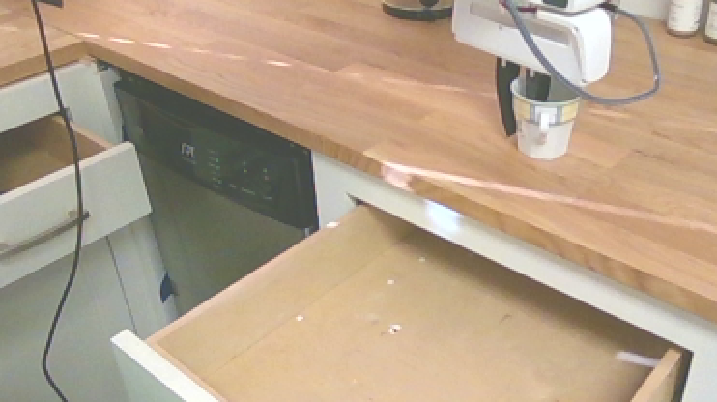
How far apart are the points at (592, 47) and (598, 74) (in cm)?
3.3
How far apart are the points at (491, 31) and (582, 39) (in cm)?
12.8
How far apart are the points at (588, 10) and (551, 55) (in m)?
0.06
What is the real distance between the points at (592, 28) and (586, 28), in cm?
0.8
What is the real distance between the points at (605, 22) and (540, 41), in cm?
7.2
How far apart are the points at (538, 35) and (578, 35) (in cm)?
5.7
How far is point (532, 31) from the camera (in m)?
0.80
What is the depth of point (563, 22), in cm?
76.0
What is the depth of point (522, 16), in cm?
80.4
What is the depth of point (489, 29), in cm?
84.4
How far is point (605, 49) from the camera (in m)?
0.77
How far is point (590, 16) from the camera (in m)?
0.74
